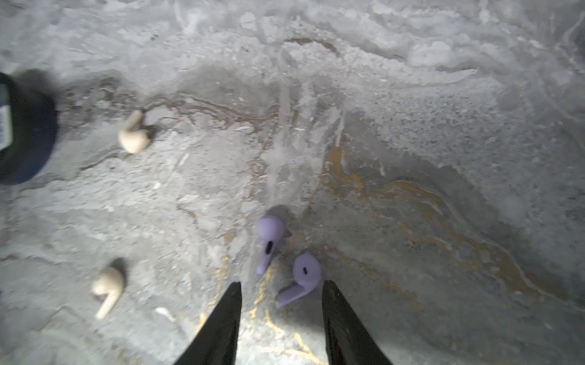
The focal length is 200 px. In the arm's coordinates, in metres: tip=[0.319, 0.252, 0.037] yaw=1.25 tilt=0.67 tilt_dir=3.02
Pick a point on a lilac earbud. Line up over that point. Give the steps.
Lilac earbud: at (305, 266)
Spot straight below the gripper: (291, 278)
Error right in the picture: about 0.009 m
Error up in the picture: about 0.008 m
Picture right, in the arm's axes = (cos(yaw), sin(yaw)) = (cos(1.25), sin(1.25)) = (0.315, 0.949)
Picture up, in the arm's axes = (-sin(yaw), cos(yaw)) = (-0.949, 0.315)
Move = error right * picture right + error up * picture up = 0.009 * (0.315, 0.949) + 0.008 * (-0.949, 0.315) = (-0.005, 0.011) m
Target = tip + move = (0.319, 0.252) + (-0.005, 0.011) = (0.314, 0.263) m
Distance to move = sqrt((-0.005)^2 + 0.011^2) = 0.012 m
Lined up before the move (within 0.02 m)? 0.012 < 0.02, so yes
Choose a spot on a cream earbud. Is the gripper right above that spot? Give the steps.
Cream earbud: at (108, 285)
Spot straight below the gripper: (291, 278)
Error right in the picture: about -0.120 m
Error up in the picture: about -0.008 m
Picture right, in the arm's axes = (cos(yaw), sin(yaw)) = (cos(1.25), sin(1.25)) = (0.315, 0.949)
Picture up, in the arm's axes = (-sin(yaw), cos(yaw)) = (-0.949, 0.315)
Move = error right * picture right + error up * picture up = -0.120 * (0.315, 0.949) + (-0.008) * (-0.949, 0.315) = (-0.030, -0.116) m
Target = tip + move = (0.319, 0.252) + (-0.030, -0.116) = (0.289, 0.136) m
Distance to move = sqrt((-0.030)^2 + (-0.116)^2) = 0.120 m
Lined up (within 0.02 m)? 0.120 >= 0.02, so no
